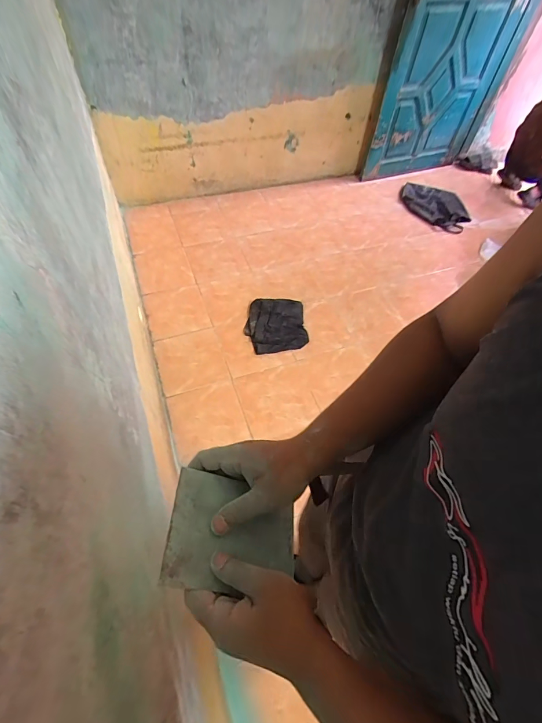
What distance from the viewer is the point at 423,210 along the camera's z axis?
2191 mm

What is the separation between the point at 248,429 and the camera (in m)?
1.38

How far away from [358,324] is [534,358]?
1601 millimetres

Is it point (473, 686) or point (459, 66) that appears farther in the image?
point (459, 66)

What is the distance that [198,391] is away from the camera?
1.51m

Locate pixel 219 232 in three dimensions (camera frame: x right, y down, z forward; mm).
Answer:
(-308, -766, 2161)

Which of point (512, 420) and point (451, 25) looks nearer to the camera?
point (512, 420)

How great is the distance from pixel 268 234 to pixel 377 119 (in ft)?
3.30

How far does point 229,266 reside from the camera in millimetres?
1971

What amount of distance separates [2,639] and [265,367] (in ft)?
4.63

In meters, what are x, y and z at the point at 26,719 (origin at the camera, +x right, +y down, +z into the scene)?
(-0.124, 0.181, 0.184)

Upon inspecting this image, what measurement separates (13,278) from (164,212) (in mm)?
2012

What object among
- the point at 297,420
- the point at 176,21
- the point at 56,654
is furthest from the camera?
the point at 176,21

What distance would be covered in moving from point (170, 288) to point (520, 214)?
212.3cm

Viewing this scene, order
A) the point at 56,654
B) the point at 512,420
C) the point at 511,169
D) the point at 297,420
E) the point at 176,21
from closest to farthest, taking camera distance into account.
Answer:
the point at 512,420 < the point at 56,654 < the point at 297,420 < the point at 176,21 < the point at 511,169

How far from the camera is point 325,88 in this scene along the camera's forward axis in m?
2.18

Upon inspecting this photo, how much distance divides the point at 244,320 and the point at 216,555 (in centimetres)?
142.7

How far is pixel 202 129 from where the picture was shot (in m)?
2.02

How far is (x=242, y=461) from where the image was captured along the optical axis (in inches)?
14.09

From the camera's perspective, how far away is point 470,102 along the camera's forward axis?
2.08 metres

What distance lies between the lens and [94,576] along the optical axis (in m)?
0.32

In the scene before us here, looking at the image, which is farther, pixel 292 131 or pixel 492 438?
pixel 292 131

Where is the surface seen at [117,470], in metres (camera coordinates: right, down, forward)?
(-0.215, 0.153, 0.511)
